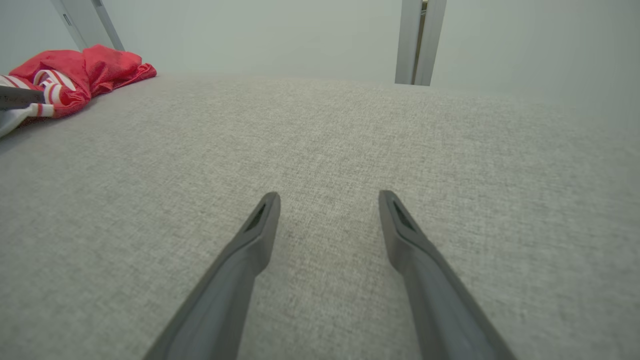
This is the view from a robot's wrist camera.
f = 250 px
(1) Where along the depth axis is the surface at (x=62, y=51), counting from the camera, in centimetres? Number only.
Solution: 29.7
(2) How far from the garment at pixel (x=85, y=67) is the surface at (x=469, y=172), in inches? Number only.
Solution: 17.9
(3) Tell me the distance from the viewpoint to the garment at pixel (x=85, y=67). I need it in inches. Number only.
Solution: 12.3
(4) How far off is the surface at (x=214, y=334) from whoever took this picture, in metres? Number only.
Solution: 0.056
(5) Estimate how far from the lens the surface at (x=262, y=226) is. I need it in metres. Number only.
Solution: 0.086
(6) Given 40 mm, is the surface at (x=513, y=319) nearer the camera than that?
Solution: No
